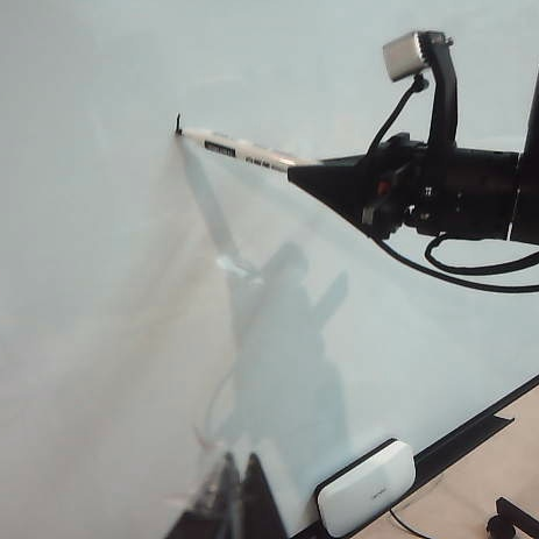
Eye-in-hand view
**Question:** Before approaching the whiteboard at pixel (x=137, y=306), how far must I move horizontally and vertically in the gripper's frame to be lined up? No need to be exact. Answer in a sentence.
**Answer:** To line the gripper up with the whiteboard at pixel (x=137, y=306) in its own frame, it should move 0.12 meters to the left and 0.17 meters down.

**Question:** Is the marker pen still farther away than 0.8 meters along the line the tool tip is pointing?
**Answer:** no

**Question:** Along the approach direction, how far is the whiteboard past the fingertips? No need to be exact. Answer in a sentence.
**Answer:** Only counting the approach direction, the whiteboard is forward of the fingertip plane by 0.31 meters.

